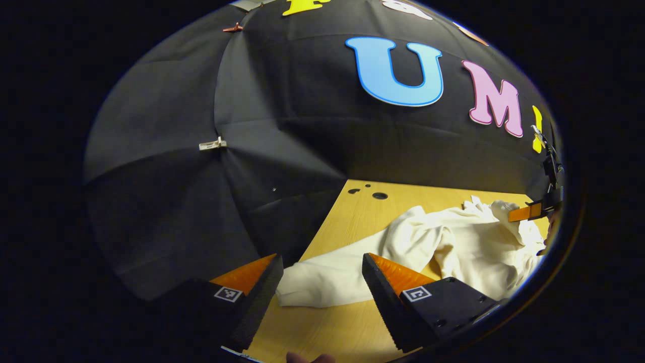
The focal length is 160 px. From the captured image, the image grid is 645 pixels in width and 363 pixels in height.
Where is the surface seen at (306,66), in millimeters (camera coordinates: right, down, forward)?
(-53, -469, 418)

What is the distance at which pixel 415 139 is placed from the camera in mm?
472

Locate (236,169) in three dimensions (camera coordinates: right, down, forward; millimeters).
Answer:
(-297, -63, 504)

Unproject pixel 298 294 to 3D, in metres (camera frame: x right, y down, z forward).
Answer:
(-0.036, 0.187, 0.191)

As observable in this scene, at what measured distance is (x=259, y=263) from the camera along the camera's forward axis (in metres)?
0.110

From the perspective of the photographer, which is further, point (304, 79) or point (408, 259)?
point (304, 79)

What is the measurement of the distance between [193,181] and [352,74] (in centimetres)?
62.2

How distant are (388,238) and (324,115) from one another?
18.61 inches

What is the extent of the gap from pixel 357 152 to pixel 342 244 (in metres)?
0.396

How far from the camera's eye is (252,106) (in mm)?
485

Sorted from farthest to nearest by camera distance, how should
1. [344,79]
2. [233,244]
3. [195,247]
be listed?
[233,244], [344,79], [195,247]

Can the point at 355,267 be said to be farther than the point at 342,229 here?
No

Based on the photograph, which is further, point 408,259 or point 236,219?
point 236,219

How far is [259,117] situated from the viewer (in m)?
0.516

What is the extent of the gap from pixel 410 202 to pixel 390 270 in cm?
43.5

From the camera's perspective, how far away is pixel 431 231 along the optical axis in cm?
23.0

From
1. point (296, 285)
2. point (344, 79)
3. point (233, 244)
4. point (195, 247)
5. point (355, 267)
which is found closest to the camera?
point (296, 285)

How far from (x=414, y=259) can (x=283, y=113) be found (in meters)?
0.623

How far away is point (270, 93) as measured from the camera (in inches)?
19.45

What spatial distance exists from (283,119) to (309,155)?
7.36 inches

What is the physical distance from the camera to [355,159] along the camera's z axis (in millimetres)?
603

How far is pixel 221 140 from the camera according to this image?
1.455 ft

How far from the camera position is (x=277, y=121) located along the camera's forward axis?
1.811 ft
